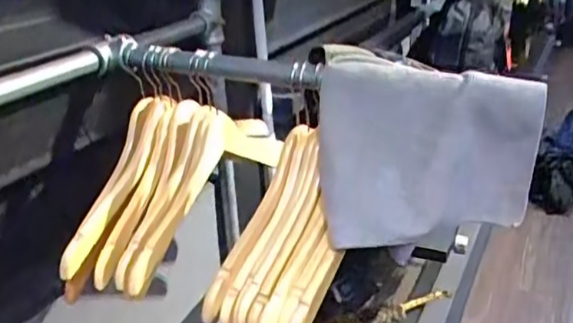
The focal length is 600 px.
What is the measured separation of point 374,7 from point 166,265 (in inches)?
31.75

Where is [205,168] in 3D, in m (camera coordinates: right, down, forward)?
(-0.109, 0.009, 0.810)

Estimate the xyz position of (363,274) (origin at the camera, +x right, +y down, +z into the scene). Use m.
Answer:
(0.209, 0.304, 1.635)

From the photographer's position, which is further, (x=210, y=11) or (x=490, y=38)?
(x=490, y=38)

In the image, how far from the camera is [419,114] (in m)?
0.620

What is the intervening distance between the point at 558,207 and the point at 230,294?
229.7 centimetres

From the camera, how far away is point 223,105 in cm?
112.8

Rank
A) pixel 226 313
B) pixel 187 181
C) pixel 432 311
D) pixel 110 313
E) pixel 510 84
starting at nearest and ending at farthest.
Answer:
pixel 510 84
pixel 226 313
pixel 187 181
pixel 110 313
pixel 432 311

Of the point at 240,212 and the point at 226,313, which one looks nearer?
the point at 226,313

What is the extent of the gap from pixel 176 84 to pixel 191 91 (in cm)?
2.5

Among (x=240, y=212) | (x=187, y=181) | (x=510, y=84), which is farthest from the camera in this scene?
(x=240, y=212)

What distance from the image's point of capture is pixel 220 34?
1.079 meters

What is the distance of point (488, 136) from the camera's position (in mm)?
639

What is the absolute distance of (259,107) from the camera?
50.70 inches

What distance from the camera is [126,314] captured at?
102.4 centimetres

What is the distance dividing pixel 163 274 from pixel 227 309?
1.398 feet

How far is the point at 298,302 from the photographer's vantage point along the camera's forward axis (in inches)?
24.35

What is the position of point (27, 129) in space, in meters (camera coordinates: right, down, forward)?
(-0.342, -0.042, 0.798)

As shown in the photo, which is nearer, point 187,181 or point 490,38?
point 187,181

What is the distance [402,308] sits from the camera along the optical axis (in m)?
1.552

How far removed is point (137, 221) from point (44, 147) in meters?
0.174

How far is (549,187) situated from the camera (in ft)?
8.262

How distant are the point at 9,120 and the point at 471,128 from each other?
1.861 feet
